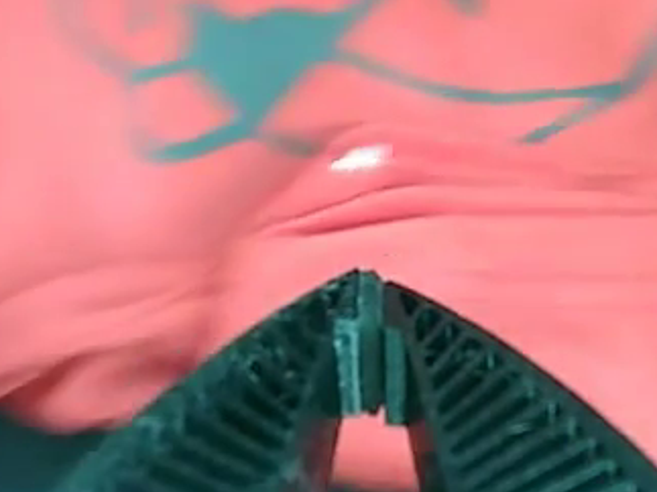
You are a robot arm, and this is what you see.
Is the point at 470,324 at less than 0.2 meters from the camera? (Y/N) Y.
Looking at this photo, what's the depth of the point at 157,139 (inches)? 7.4
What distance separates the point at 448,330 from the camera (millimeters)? 119
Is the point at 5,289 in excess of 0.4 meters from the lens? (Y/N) N.
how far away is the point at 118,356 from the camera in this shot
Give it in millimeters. 187
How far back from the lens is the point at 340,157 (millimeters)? 184
